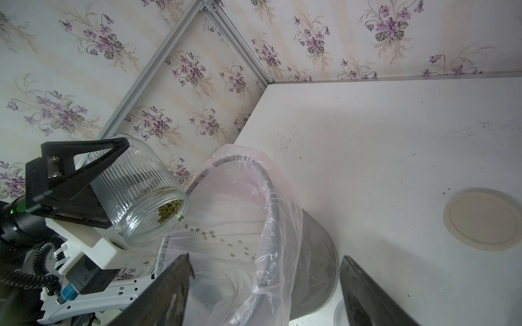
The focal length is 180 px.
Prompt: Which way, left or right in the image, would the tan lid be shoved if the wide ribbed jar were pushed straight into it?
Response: Right.

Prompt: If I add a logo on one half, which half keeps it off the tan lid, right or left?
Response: Left.

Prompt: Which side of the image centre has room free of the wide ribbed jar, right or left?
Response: Right.

